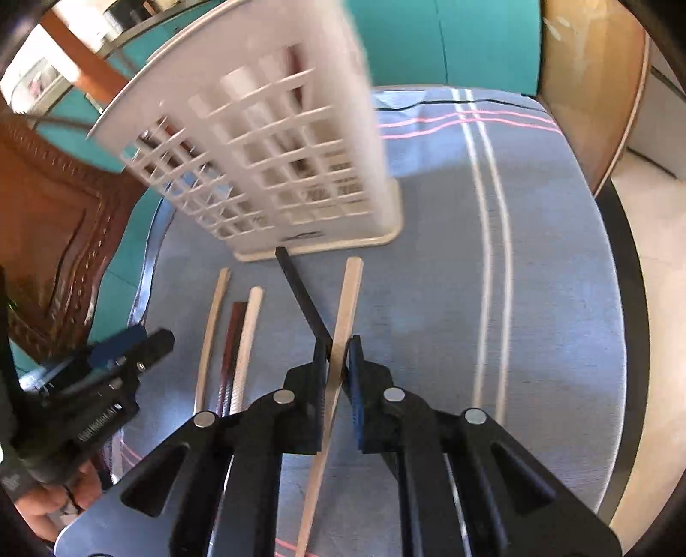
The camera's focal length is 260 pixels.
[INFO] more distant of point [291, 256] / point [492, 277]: point [291, 256]
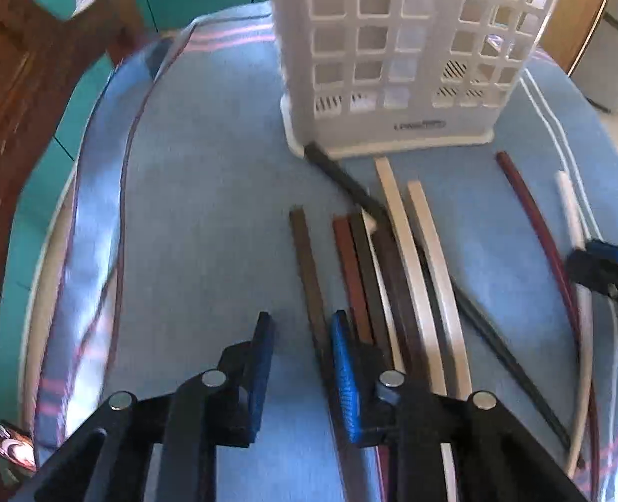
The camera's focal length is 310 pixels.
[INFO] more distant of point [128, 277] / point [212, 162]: point [212, 162]
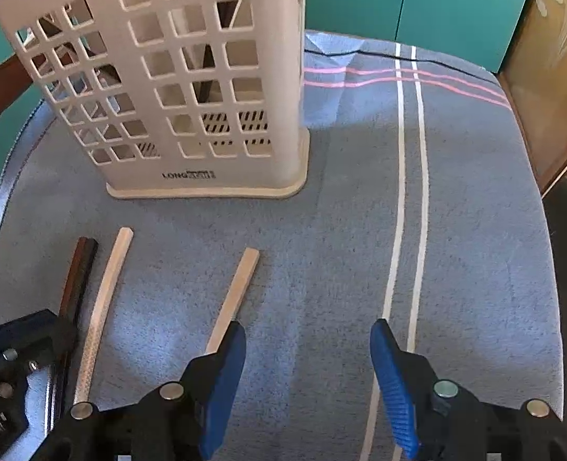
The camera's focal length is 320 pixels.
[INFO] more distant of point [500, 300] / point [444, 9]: point [444, 9]
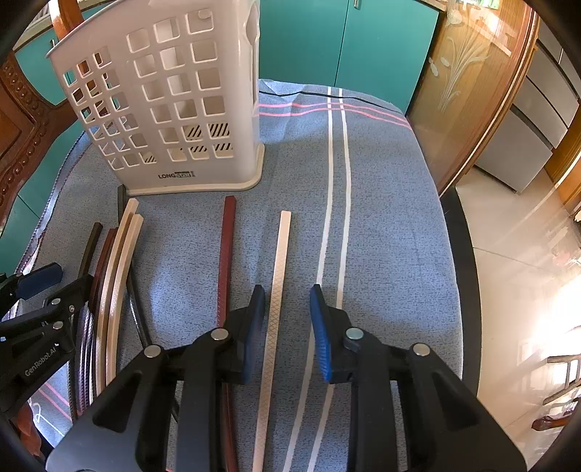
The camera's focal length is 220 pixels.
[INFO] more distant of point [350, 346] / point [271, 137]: point [271, 137]
